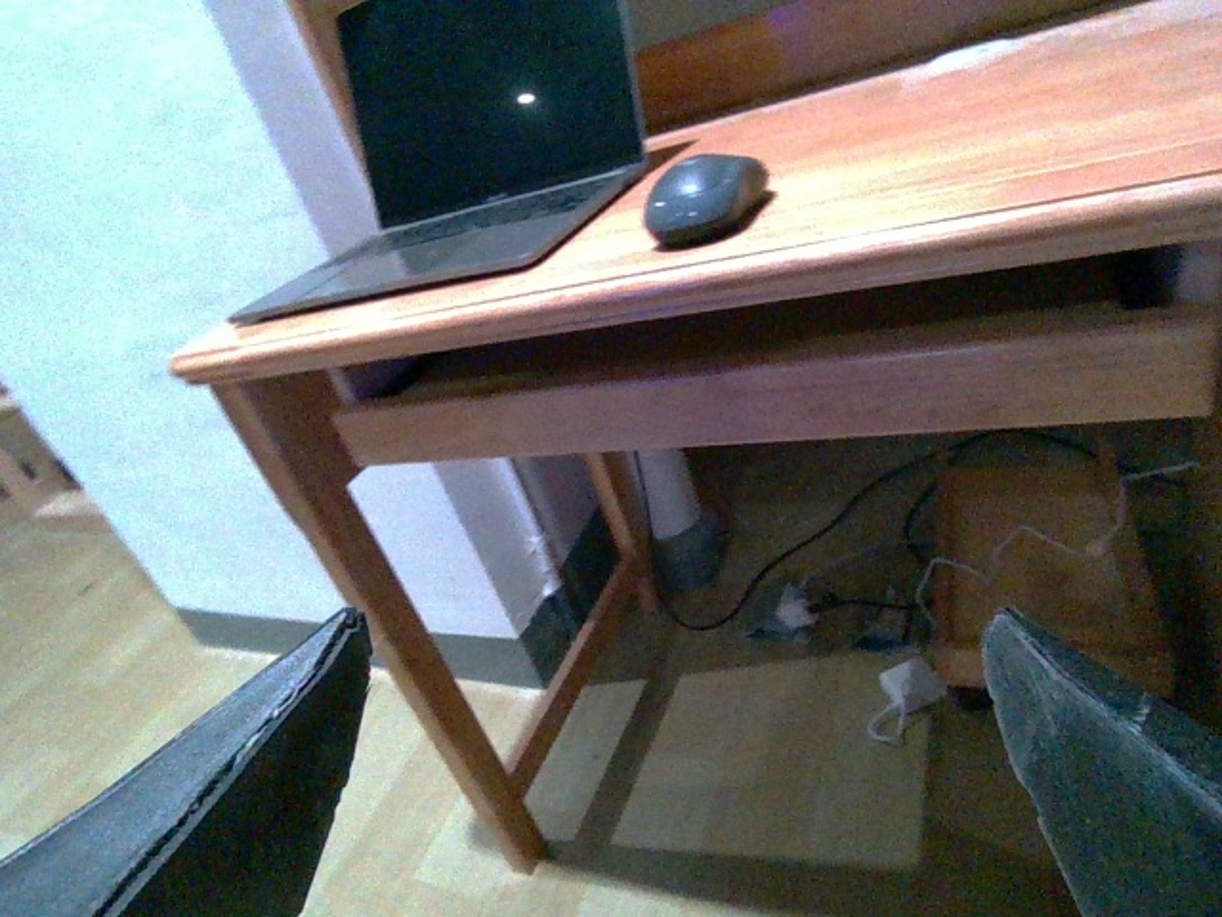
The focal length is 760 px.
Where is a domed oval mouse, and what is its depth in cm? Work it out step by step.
Location: (705, 197)
Endpoints: (645, 227), (765, 167)
Span in the image = √((765 - 645)² + (227 - 167)²) = 134 px
Physical span ≈ 7.4 cm
Depth = focal length × physical span / span in the image = 760 × 7.4 / 134 = 42.0 cm
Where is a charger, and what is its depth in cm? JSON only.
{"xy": [902, 684], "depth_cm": 100.6}
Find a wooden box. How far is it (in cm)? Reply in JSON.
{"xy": [1041, 554], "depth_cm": 99.3}
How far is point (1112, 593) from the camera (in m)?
0.904
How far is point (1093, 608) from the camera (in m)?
0.896
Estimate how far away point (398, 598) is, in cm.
71.3
